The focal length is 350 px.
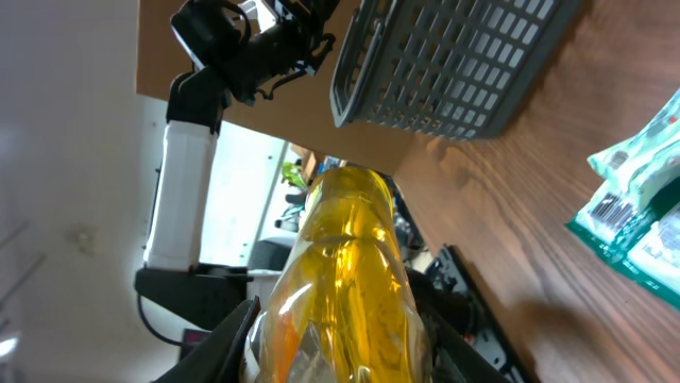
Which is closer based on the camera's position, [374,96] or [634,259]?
[634,259]

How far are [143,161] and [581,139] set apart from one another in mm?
2840

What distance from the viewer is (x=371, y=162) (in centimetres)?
97.0

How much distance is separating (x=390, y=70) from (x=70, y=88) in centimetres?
274.2

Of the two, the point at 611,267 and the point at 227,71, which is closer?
the point at 611,267

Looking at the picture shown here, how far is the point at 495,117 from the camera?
574 millimetres

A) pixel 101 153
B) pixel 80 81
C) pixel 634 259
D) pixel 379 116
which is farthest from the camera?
pixel 101 153

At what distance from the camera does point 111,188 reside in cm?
268.2

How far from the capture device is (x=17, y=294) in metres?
2.873

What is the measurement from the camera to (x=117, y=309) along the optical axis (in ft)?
10.091

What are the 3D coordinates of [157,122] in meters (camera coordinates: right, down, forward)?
(-1.316, -0.500, 2.522)

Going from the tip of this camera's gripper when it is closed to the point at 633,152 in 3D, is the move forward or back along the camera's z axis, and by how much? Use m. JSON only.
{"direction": "forward", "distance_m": 0.227}

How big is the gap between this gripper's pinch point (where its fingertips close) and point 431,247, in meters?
0.655

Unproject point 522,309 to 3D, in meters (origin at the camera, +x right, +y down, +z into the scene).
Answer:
(0.250, 0.159, 0.461)

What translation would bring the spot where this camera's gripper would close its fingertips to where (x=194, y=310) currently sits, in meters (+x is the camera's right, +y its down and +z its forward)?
(-0.166, 0.105, 0.307)

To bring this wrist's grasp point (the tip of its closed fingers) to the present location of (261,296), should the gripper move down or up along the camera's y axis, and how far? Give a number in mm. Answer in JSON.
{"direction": "down", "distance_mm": 95}

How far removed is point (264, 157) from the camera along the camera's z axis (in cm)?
252.9

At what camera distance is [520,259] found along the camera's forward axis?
0.486 metres

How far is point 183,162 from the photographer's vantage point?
417 mm

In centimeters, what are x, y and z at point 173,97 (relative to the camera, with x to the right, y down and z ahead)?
(-19.6, -11.2, 41.2)

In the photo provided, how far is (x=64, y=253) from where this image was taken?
2.825m

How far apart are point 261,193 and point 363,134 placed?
6.148 ft

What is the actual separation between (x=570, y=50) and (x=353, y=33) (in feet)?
1.344

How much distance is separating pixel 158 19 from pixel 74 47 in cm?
215.7

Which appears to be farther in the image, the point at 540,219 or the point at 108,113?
the point at 108,113

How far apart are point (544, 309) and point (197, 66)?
1.760 ft

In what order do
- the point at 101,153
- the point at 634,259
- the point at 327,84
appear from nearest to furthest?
1. the point at 634,259
2. the point at 327,84
3. the point at 101,153
